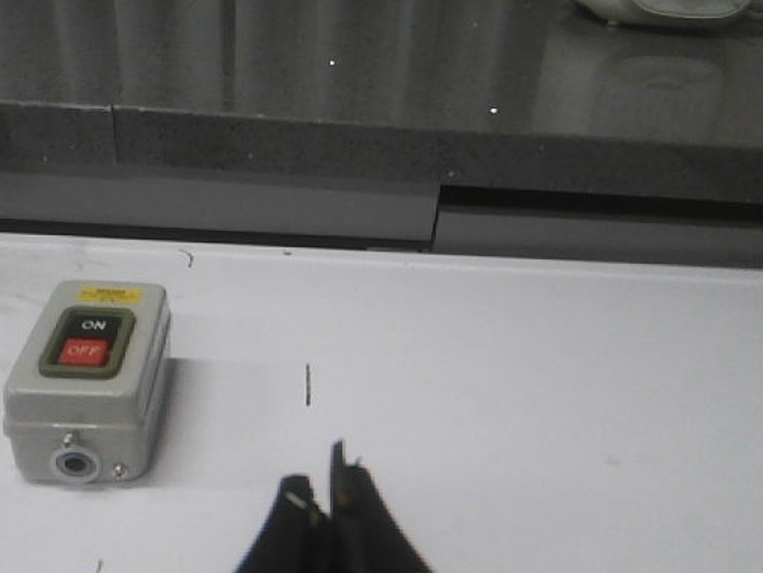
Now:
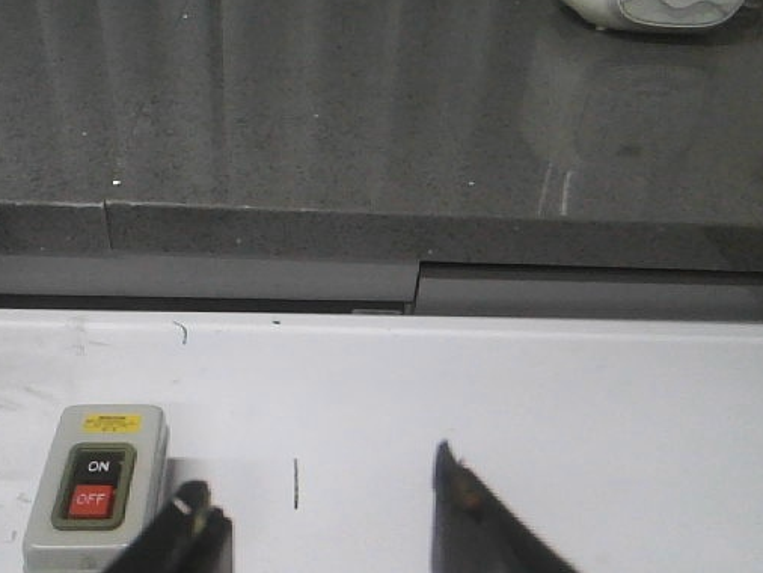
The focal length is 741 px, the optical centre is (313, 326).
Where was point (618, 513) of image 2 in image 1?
[663, 422]
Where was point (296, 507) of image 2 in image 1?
[308, 404]
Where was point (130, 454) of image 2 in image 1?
[129, 319]
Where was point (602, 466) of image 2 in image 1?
[641, 382]
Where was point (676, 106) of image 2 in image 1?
[695, 72]
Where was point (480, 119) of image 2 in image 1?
[498, 72]
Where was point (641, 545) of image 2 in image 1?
[690, 450]
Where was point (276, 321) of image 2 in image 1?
[287, 253]
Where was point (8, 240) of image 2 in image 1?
[9, 147]
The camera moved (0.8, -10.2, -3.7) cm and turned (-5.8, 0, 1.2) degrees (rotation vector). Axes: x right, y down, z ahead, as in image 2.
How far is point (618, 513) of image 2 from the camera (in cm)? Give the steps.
Same point in image 1: (663, 422)
Lens distortion: small
Without the rotation = (663, 422) rotated by (5.8, 0, -1.2) degrees = (662, 339)
Disparity in y = 339 - 513 = -174 px
Pixels from centre = 339 - 326 = 13 px
Depth = (focal length × move down - pixels from centre × move ahead) / disparity = (741 × (-10.2) - 13 × (-3.7)) / (-174) = (-7558.2 - (-48.1)) / (-174) = -7510.1 / (-174) = 43.2 cm
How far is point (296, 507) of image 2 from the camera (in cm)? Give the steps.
Same point in image 1: (308, 404)
Lens distortion: small
Without the rotation = (308, 404) rotated by (5.8, 0, -1.2) degrees = (309, 329)
Disparity in y = 329 - 507 = -178 px
Pixels from centre = 329 - 326 = 3 px
Depth = (focal length × move down - pixels from centre × move ahead) / disparity = (741 × (-10.2) - 3 × (-3.7)) / (-178) = (-7558.2 - (-11.1)) / (-178) = -7547.1 / (-178) = 42.4 cm
